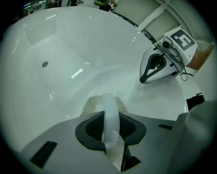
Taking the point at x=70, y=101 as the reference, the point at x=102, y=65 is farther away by 0.141 meters.
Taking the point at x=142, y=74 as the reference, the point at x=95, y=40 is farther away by 0.221 meters.
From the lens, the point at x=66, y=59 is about 0.361 meters away.
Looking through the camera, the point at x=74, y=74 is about 0.363 meters away.
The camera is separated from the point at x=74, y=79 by 0.355 meters.
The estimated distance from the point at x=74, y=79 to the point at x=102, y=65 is 0.260 meters.
